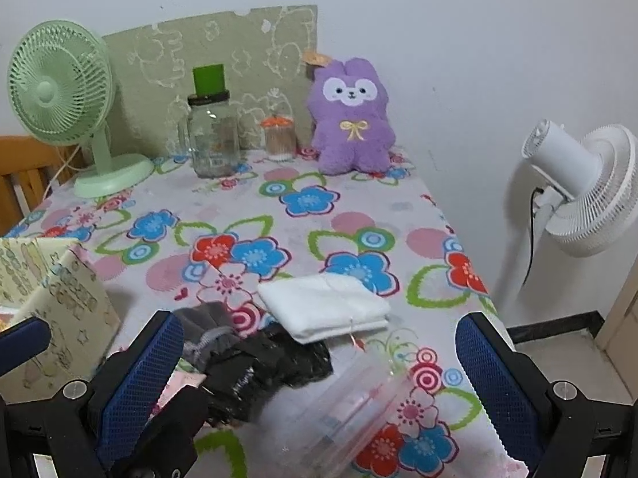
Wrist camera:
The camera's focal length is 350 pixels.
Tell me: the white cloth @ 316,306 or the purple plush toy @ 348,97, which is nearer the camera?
white cloth

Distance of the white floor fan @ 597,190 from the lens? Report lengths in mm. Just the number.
503

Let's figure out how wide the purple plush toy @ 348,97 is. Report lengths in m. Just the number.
0.12

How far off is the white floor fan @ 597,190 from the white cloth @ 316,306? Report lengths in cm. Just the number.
59

